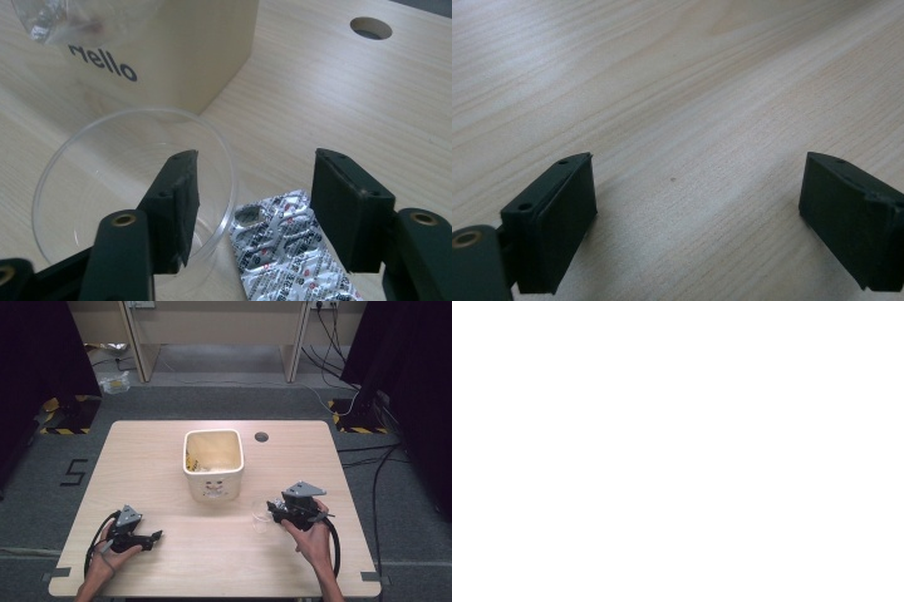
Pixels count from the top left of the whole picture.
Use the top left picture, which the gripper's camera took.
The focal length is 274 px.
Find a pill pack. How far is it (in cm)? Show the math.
Pixel: (279, 250)
Opposite edges: (239, 271), (326, 246)
Size in the image = √((326 - 239)² + (271 - 246)²) = 91 px
Real size ≈ 5.4 cm
Depth = focal length · real size / size in the image = 274 · 5.4 / 91 = 16.3 cm
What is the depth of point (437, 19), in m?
0.342
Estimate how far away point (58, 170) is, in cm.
20.5
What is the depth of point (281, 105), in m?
0.247
